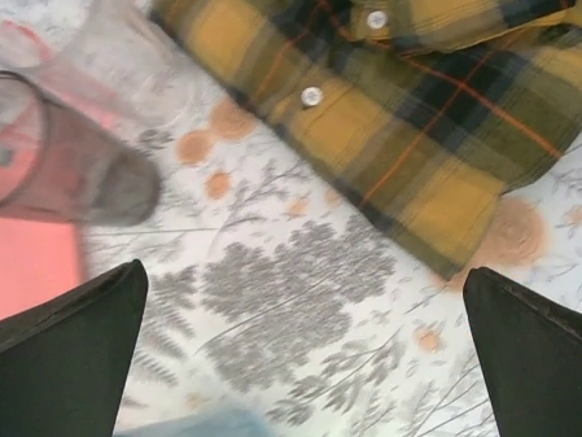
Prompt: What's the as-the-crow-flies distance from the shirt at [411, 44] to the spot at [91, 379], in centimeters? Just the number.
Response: 28.8

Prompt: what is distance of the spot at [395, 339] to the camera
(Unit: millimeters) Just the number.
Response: 340

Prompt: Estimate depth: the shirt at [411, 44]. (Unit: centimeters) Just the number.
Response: 32.9

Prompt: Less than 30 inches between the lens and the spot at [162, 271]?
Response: yes

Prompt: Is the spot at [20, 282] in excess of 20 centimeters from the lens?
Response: yes

